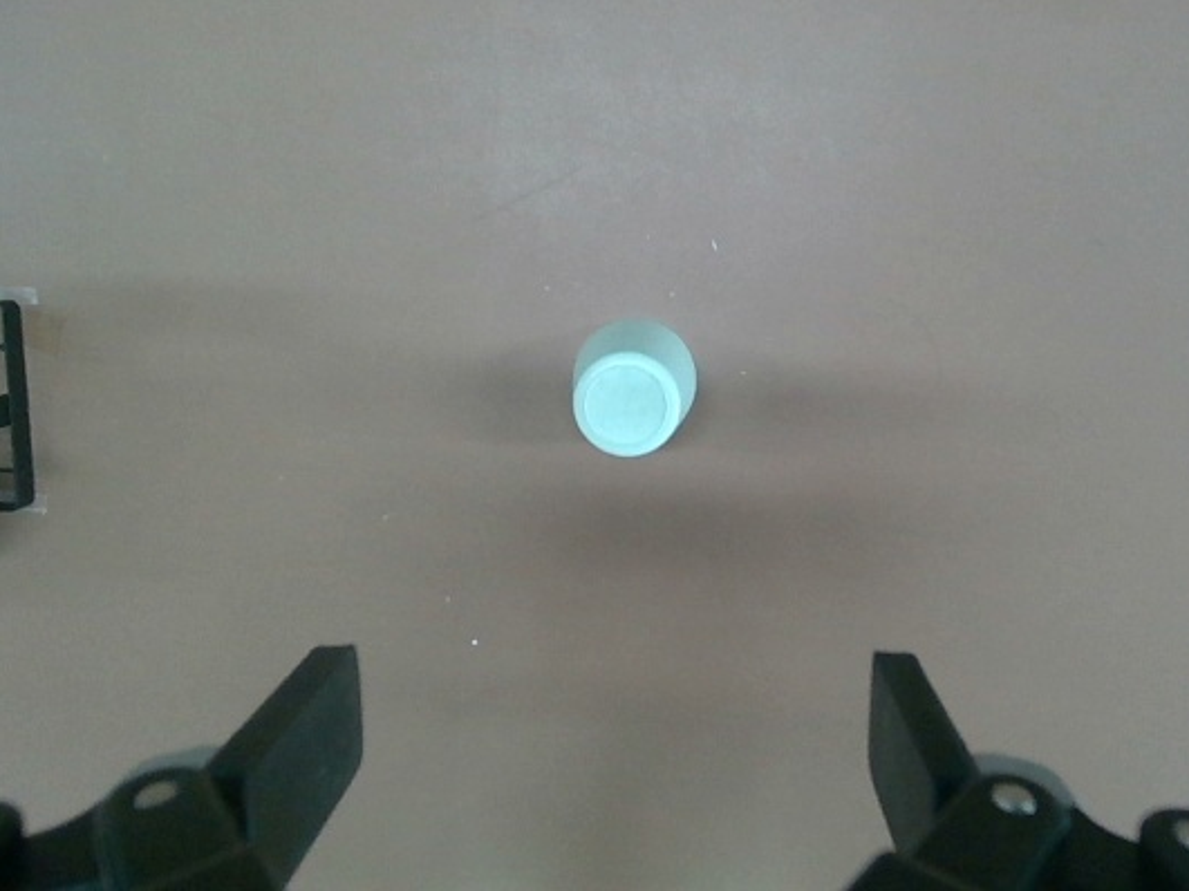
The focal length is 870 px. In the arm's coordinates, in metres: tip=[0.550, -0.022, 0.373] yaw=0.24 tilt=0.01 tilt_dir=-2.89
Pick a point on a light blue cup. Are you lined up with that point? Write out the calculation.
Light blue cup: pixel (634, 381)
Spot straight below the gripper: (659, 406)
Offset right in the picture ≈ -0.012 m
Offset up in the picture ≈ 0.013 m
Picture right, in the arm's axes = (cos(yaw), sin(yaw)) = (cos(0.24), sin(0.24)) = (0.971, 0.238)
Picture up, in the arm's axes = (-sin(yaw), cos(yaw)) = (-0.238, 0.971)
Move = offset right × picture right + offset up × picture up = -0.012 × (0.971, 0.238) + 0.013 × (-0.238, 0.971) = (-0.015, 0.010) m
New position = tip + move = (0.550, -0.022) + (-0.015, 0.010) = (0.535, -0.012) m
Distance to move = √((-0.015)² + 0.010²) = 0.018 m
Lined up (within 0.02 m)? 0.018 < 0.02, so yes
